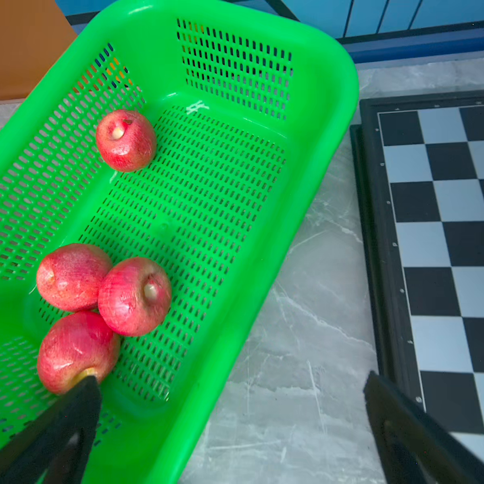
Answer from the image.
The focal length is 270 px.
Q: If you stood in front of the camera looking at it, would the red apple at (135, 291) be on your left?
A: no
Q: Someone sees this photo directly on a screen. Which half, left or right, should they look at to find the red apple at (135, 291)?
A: left
